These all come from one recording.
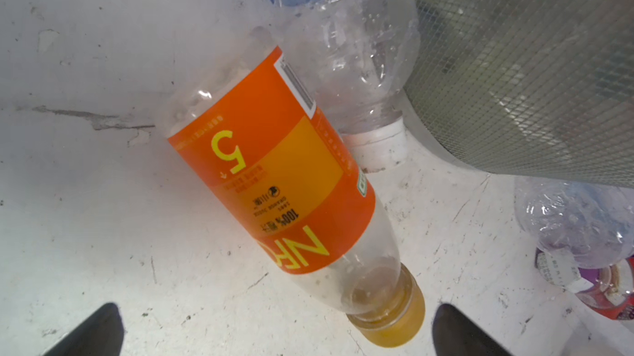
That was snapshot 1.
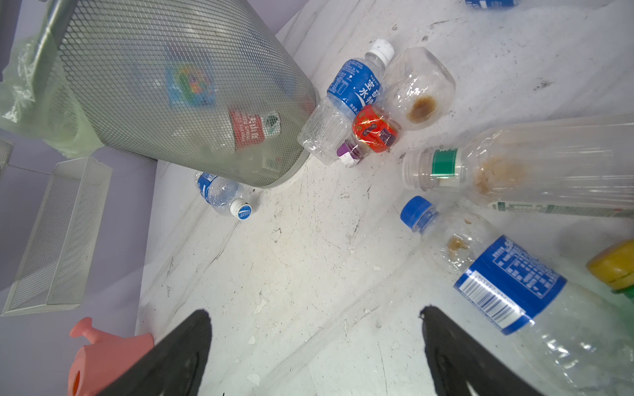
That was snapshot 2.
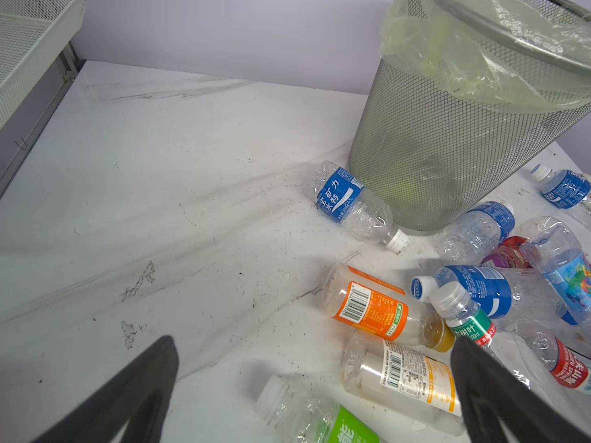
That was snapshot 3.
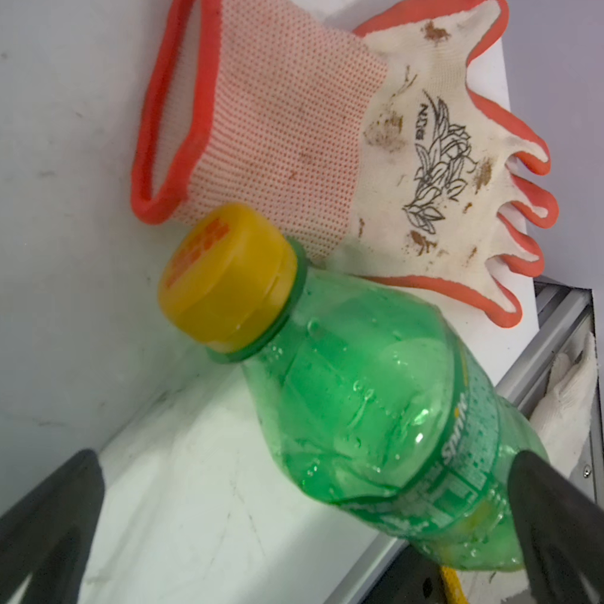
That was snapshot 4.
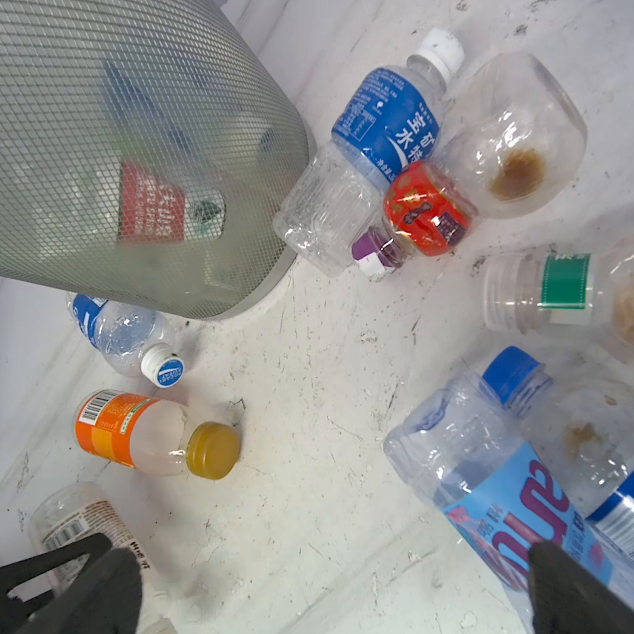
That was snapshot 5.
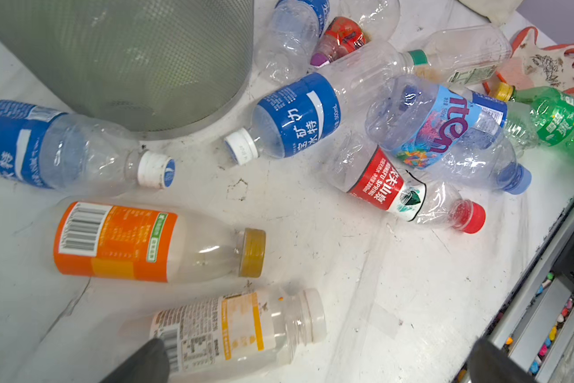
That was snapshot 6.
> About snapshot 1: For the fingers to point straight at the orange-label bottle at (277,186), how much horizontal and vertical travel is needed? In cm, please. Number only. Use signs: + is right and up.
[+0.0, +2.5]
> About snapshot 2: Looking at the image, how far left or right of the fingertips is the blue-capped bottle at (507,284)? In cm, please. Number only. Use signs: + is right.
+13.6
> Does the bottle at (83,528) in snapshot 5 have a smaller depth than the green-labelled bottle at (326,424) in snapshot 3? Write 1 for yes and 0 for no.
0
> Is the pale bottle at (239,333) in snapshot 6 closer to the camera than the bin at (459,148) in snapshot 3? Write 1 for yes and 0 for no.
1
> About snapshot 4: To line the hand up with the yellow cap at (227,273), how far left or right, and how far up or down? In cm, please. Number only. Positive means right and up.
[-1.6, +4.6]
